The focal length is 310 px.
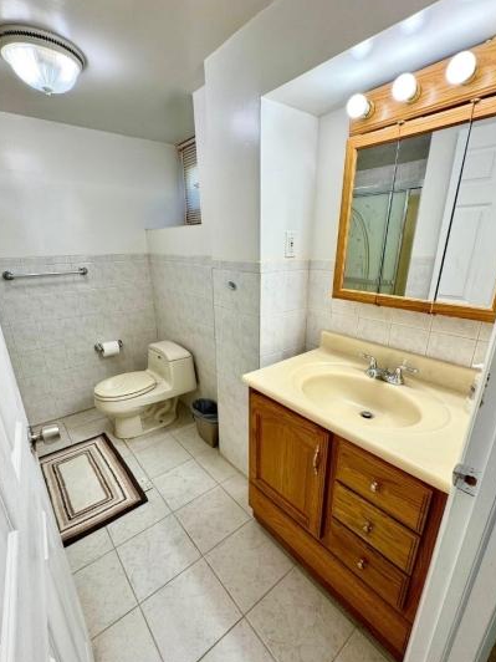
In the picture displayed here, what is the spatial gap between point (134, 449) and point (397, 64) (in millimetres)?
2444

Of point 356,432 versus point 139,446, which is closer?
point 356,432

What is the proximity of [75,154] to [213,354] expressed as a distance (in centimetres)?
173

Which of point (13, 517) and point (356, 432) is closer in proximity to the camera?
point (13, 517)

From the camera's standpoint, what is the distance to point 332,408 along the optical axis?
1.27 metres

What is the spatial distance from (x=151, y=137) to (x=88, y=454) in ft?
7.93

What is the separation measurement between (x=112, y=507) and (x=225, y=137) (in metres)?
2.02

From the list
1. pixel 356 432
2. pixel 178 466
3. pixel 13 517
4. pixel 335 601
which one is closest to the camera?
pixel 13 517

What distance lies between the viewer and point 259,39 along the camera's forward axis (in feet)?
3.98

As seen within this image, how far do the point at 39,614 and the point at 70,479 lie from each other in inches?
65.8

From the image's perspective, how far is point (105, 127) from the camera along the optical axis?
7.29 ft

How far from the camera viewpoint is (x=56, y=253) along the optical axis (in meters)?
2.26

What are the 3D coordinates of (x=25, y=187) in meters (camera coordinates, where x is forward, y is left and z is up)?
(2.09, 1.50, 0.96)

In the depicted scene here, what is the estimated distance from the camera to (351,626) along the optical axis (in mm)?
1136

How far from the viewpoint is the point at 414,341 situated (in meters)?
1.30

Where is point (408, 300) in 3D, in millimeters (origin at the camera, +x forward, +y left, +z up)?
(1246, -646, 119)

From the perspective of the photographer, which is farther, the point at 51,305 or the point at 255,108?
the point at 51,305

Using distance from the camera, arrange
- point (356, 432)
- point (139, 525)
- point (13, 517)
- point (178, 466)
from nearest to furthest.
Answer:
1. point (13, 517)
2. point (356, 432)
3. point (139, 525)
4. point (178, 466)

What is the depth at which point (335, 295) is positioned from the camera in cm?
149

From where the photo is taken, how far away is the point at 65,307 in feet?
7.72

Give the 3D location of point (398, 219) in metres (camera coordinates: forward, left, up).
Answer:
(1.27, -0.61, 0.45)

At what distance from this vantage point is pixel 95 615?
1173 mm

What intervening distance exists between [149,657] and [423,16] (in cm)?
220
